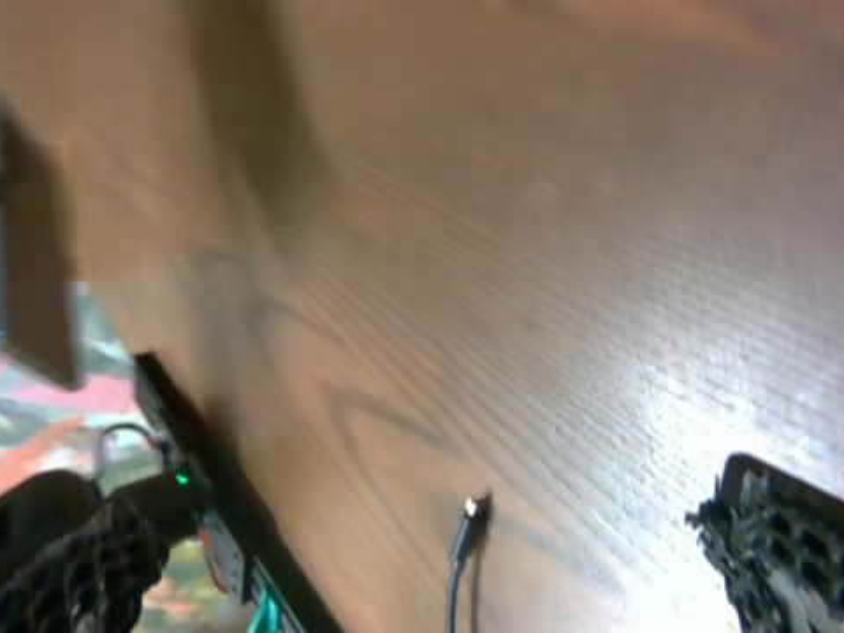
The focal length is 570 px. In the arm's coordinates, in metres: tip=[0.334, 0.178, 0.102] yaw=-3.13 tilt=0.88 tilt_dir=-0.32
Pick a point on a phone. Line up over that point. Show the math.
Phone: pixel (30, 248)
Where the gripper would land: (701, 388)
Gap right in the picture ~ -0.347 m
Gap up in the picture ~ 0.028 m
Picture right, in the arm's axes = (cos(yaw), sin(yaw)) = (cos(-3.13), sin(-3.13)) = (-1.000, -0.012)
Picture up, in the arm's axes = (-sin(yaw), cos(yaw)) = (0.012, -1.000)
Move = gap right * picture right + gap up * picture up = -0.347 * (-1.000, -0.012) + 0.028 * (0.012, -1.000) = (0.347, -0.024) m
Target = tip + move = (0.334, 0.178) + (0.347, -0.024) = (0.681, 0.154) m
Length of the move = sqrt(0.347**2 + (-0.024)**2) = 0.348 m
Lined up to begin with (within 0.02 m)? 0.348 >= 0.02, so no
